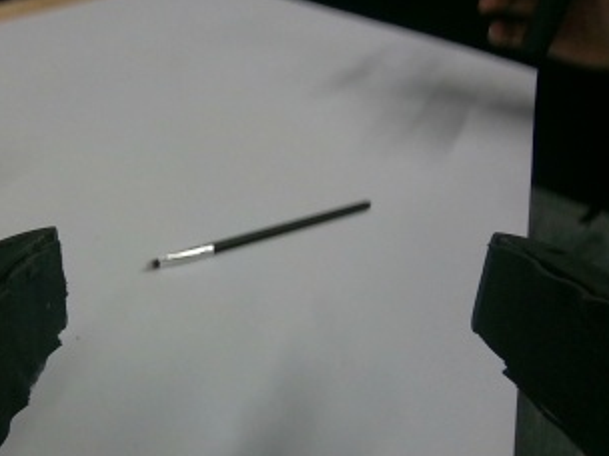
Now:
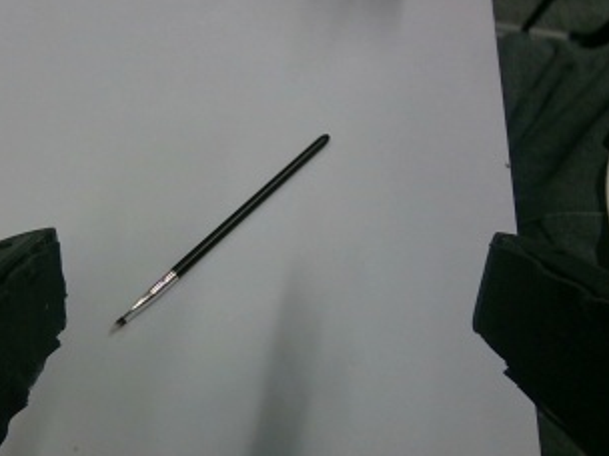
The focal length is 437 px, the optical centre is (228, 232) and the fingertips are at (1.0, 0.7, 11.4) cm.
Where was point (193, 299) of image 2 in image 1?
[222, 273]
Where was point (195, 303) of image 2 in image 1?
[224, 276]
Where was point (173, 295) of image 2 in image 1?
[206, 263]
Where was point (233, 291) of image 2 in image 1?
[256, 278]
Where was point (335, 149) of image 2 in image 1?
[373, 212]
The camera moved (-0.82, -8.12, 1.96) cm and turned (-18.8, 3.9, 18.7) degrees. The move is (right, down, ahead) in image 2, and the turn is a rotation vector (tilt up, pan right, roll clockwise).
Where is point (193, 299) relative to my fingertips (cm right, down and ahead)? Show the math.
Same point in image 1: (222, 273)
Lens distortion: small
Corrected for the turn = (222, 273) rotated by (18.8, -3.9, -18.7) degrees = (182, 135)
Disparity in y = 135 - 299 = -164 px
Pixels from centre = 135 - 232 = -97 px
Depth = (focal length * move down - pixels from centre * move ahead) / disparity = (437 * (-8.12) - (-97) * 1.96) / (-164) = (-3548.44 - (-190.12)) / (-164) = -3358.32 / (-164) = 20.5 cm
Right of the camera = (x - centre x) * depth / focal length = (193 - 228) * 20.5 / 437 = -1.6 cm
Down from the camera = (y - centre y) * depth / focal length = (299 - 232) * 20.5 / 437 = 3.1 cm
From the fingertips = (right, down, depth) - fingertips = (-1.6, 3.1, 20.5) - (1.0, 0.7, 11.4) = (-2.6, 2.4, 9.1) cm
Between the fingers? no
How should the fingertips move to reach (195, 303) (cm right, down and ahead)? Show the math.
Same point in image 1: (224, 276)
Lens distortion: small
Corrected for the turn = (224, 276) rotated by (18.8, -3.9, -18.7) degrees = (185, 137)
Disparity in y = 137 - 303 = -166 px
Pixels from centre = 137 - 232 = -95 px
Depth = (focal length * move down - pixels from centre * move ahead) / disparity = (437 * (-8.12) - (-95) * 1.96) / (-166) = (-3548.44 - (-186.2)) / (-166) = -3362.24 / (-166) = 20.3 cm
Right of the camera = (x - centre x) * depth / focal length = (195 - 228) * 20.3 / 437 = -1.5 cm
Down from the camera = (y - centre y) * depth / focal length = (303 - 232) * 20.3 / 437 = 3.3 cm
From the fingertips = (right, down, depth) - fingertips = (-1.5, 3.3, 20.3) - (1.0, 0.7, 11.4) = (-2.5, 2.6, 8.9) cm
Between the fingers? no
